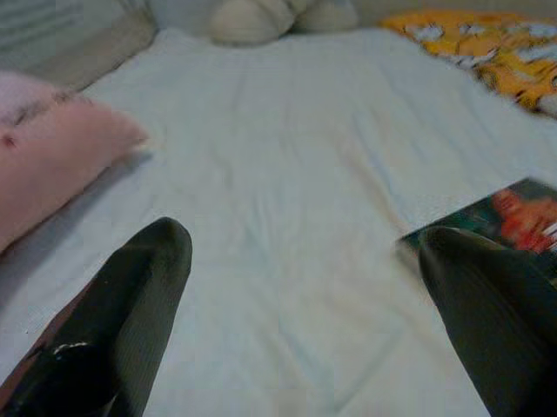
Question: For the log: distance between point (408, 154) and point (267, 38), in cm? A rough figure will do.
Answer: Estimated: 71 centimeters.

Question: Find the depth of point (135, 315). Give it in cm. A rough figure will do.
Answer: Roughly 6 centimeters from the viewpoint.

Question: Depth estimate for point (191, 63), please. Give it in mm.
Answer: 864 millimeters from the camera.

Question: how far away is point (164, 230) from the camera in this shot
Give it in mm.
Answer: Roughly 90 millimeters.

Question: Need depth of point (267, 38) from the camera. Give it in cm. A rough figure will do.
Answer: Somewhere near 101 centimeters.

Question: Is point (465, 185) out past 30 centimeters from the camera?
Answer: yes

